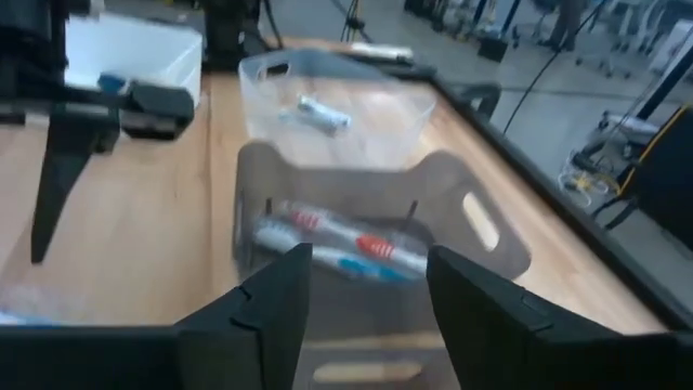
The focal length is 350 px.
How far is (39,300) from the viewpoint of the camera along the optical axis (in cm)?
23.3

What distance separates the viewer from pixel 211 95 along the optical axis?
47.8 centimetres

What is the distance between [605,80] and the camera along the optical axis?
351.3cm

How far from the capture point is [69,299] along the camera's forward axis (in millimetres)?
237

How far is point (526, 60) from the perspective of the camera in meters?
3.745

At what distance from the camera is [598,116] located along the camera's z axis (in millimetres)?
2877

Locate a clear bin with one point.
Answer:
(337, 92)

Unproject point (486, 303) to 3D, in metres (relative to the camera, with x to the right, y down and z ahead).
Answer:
(0.028, 0.021, 0.069)

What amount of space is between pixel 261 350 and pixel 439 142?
1.552ft

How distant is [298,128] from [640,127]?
286.8 cm

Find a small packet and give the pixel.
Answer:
(323, 114)

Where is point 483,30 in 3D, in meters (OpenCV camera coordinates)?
(1.558, -1.855, 3.881)

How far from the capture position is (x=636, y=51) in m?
3.607

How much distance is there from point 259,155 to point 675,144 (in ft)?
6.929

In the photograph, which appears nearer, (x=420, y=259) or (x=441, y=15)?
(x=420, y=259)

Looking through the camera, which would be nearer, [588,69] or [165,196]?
[165,196]

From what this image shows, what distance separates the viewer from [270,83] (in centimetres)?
46.8

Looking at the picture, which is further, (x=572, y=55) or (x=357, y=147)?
(x=572, y=55)

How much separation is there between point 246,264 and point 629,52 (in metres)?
4.834
